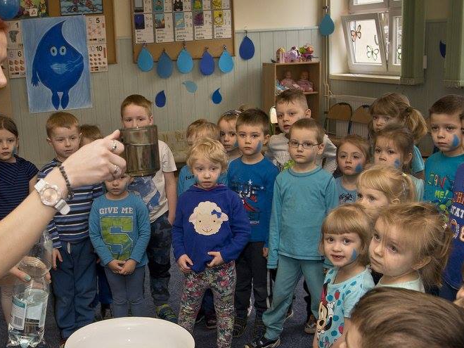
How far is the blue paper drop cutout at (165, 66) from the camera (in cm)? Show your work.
Endpoints: (165, 52), (162, 78)
Physical size ≈ 30.0 cm
Size in pixels = √((165 − 162)² + (78 − 52)²) = 26 px
Focal length ≈ 600 px
Distance = focal length × physical size / size in pixels = 600 × 30.0 / 26 = 692.3 cm
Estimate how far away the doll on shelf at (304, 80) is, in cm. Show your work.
Endpoints: (302, 71), (310, 92)
Physical size ≈ 26.5 cm
Size in pixels = √((310 − 302)² + (92 − 71)²) = 22 px
Distance = focal length × physical size / size in pixels = 600 × 26.5 / 22 = 722.7 cm
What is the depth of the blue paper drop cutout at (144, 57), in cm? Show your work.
Endpoints: (145, 45), (145, 72)
Physical size ≈ 29.3 cm
Size in pixels = 72 − 45 = 27 px
Distance = focal length × physical size / size in pixels = 600 × 29.3 / 27 = 651.1 cm
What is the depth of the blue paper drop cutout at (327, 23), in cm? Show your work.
Endpoints: (326, 13), (326, 36)
Physical size ≈ 26.9 cm
Size in pixels = 36 − 13 = 23 px
Distance = focal length × physical size / size in pixels = 600 × 26.9 / 23 = 701.7 cm
